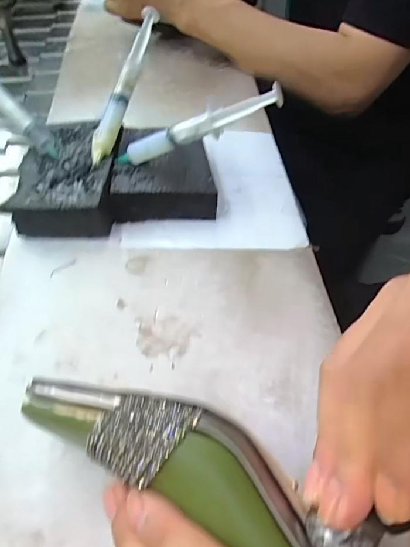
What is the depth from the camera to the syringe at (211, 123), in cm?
31.4
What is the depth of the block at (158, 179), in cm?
36.6
